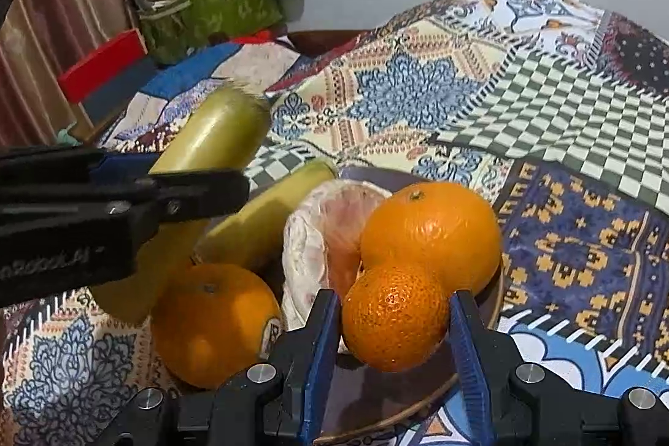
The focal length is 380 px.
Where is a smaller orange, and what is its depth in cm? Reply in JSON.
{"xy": [393, 314], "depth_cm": 10.8}
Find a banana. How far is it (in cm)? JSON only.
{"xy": [247, 239], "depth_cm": 19.7}
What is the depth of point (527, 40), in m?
0.386
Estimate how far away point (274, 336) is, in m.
0.152
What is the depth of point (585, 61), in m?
0.362
